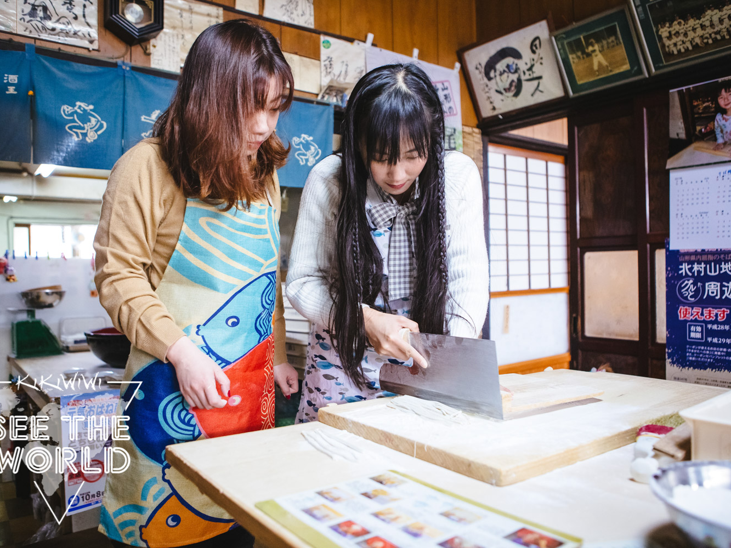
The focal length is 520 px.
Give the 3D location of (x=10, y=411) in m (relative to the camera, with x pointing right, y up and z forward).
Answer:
(-2.19, -0.85, 3.19)

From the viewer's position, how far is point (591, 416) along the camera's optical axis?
117 cm

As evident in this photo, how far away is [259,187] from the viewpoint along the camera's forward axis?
1.39m

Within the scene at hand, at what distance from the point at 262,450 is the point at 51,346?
3.26 metres

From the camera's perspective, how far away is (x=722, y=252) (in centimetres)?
320

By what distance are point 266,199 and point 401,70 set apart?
50cm

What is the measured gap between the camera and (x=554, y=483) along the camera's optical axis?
0.86 m

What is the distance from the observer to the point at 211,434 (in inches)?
48.4

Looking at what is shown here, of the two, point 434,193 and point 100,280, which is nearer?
point 100,280

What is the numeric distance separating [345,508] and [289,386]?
2.71 feet

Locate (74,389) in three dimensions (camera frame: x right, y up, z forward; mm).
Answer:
(-1361, -540, 2428)

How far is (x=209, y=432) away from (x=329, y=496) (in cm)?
53

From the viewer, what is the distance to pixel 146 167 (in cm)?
119

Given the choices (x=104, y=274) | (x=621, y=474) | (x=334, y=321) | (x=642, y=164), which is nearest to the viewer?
(x=621, y=474)

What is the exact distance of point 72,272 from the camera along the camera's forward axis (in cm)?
518

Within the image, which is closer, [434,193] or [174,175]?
[174,175]

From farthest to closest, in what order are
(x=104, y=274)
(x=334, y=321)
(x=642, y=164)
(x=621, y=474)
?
(x=642, y=164)
(x=334, y=321)
(x=104, y=274)
(x=621, y=474)

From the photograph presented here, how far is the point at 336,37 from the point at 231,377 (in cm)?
350

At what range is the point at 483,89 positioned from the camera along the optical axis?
4602 mm

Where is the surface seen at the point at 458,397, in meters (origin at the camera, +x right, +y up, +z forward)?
(0.22, -0.29, 1.23)

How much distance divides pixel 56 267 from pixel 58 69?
9.07 ft

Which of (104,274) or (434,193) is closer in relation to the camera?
(104,274)

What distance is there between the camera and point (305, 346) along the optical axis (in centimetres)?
300
